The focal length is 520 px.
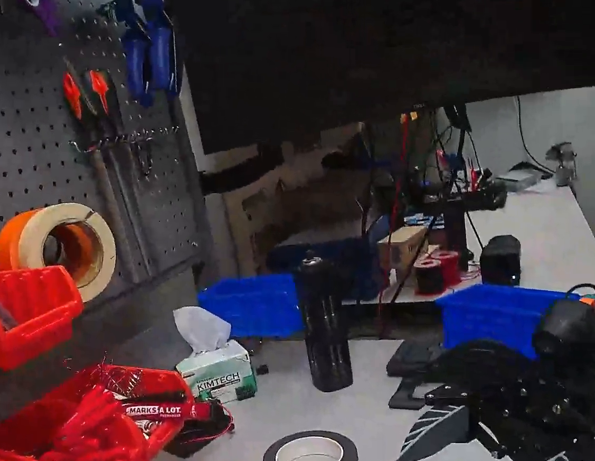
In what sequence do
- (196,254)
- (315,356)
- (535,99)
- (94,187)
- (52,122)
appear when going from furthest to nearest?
(535,99) > (196,254) > (315,356) > (94,187) > (52,122)

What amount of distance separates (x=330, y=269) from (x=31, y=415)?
0.46 metres

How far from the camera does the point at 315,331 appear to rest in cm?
79.0

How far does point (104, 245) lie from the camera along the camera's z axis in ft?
1.92

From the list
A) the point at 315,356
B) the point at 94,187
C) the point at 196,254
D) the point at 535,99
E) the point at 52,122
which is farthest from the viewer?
the point at 535,99

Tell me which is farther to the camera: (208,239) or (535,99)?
(535,99)

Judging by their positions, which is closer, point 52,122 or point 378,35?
point 52,122

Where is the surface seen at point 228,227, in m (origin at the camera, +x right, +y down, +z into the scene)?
(-0.144, -0.012, 1.177)

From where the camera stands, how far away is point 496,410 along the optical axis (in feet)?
1.20

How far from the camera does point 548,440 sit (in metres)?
0.34

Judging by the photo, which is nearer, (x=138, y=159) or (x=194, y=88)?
(x=194, y=88)

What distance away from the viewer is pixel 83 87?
2.361ft

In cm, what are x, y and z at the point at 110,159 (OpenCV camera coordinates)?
(-27.0, -11.4, 75.5)

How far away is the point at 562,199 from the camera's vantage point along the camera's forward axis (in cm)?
188.8

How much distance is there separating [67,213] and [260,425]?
409 millimetres

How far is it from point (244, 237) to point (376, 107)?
21.78 inches

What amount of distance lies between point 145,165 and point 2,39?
29.1 centimetres

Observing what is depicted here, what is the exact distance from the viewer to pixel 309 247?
112.9 cm

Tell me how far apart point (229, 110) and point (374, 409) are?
471 millimetres

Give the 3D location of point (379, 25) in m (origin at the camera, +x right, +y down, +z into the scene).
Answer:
(0.111, -0.269, 0.739)

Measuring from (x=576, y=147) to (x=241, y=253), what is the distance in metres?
1.65

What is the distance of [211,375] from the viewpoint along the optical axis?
78.6cm

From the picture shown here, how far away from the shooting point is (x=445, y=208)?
1290 mm
